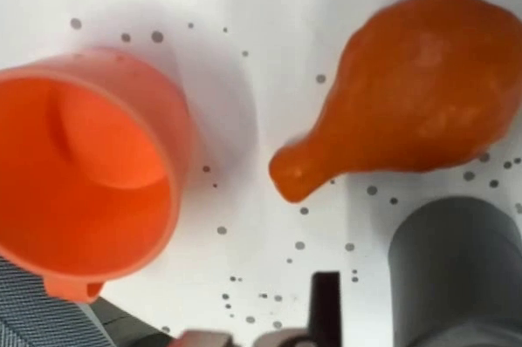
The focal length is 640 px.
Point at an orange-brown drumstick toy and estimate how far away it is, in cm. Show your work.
Pixel: (429, 86)
Edge pixels: (379, 10), (416, 171)
Size in pixels = √((416 − 379)² + (171 − 10)²) = 165 px
True size ≈ 4.1 cm
Depth = focal length × true size / size in pixels = 640 × 4.1 / 165 = 15.9 cm
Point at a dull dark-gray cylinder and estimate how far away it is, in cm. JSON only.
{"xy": [460, 279], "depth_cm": 16.1}
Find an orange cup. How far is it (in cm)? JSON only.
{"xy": [64, 173], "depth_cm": 19.0}
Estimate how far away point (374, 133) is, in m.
0.16
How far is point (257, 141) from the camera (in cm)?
19.1
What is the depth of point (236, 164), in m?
0.20
